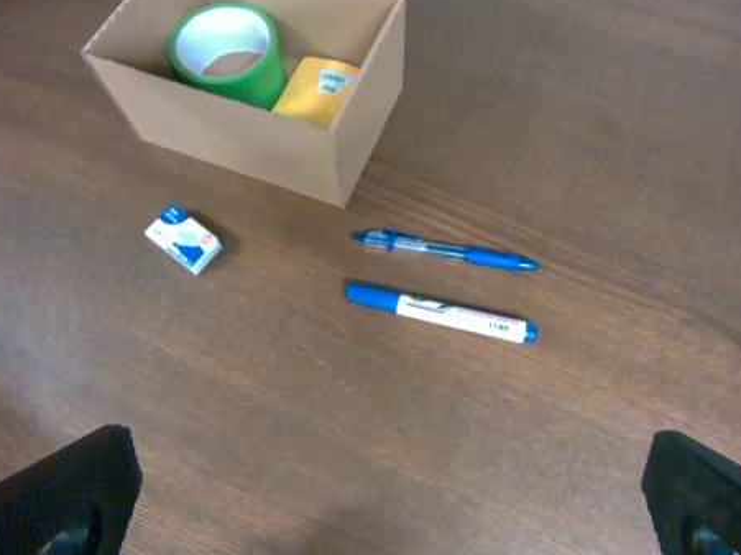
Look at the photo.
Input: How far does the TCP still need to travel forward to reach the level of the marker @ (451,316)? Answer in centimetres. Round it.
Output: 26 cm
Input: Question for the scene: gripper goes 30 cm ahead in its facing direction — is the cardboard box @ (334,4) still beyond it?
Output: yes
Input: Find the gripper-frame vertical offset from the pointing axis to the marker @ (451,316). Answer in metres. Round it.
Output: down: 0.13 m
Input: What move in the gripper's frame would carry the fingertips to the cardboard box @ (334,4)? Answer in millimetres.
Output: left: 50 mm, then up: 80 mm, then forward: 405 mm
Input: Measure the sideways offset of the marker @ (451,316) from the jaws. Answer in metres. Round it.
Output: right: 0.04 m
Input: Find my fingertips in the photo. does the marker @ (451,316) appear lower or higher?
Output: higher
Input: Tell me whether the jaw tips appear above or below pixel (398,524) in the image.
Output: above
